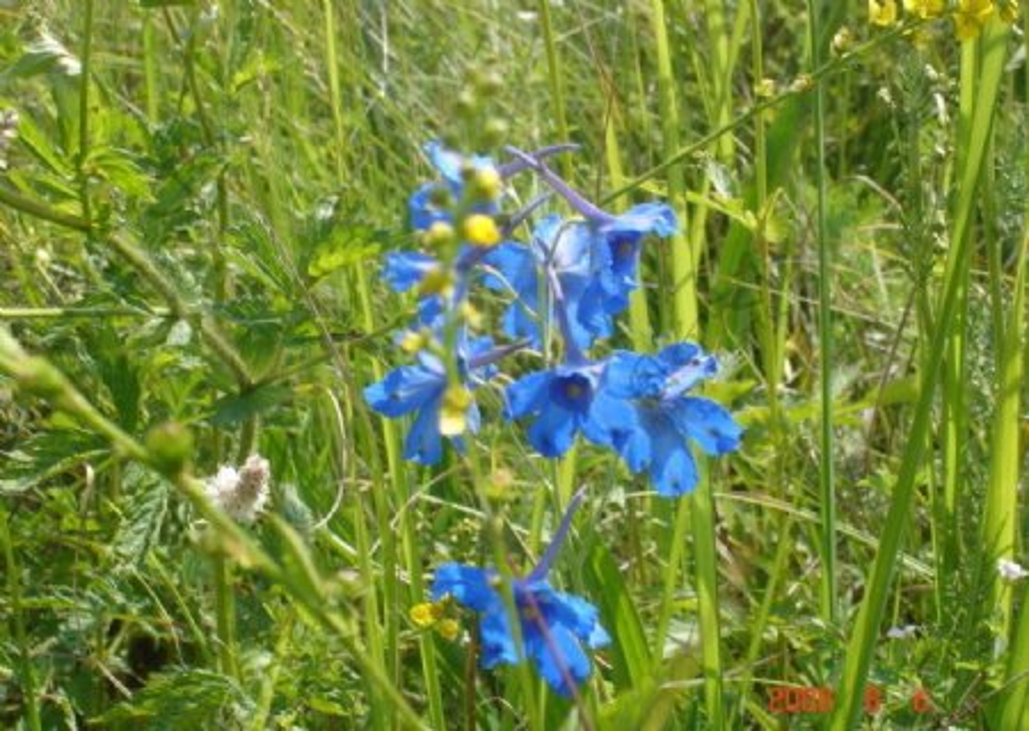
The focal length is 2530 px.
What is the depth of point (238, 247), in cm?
61.5
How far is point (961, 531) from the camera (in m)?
0.686
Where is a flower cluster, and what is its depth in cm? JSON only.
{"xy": [543, 398], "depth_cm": 50.2}
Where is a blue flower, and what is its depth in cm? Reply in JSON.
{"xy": [536, 617], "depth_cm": 48.4}
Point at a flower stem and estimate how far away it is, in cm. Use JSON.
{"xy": [225, 613], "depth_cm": 61.2}
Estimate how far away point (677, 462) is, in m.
0.514
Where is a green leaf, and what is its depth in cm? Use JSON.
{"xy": [618, 620], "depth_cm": 61.4}
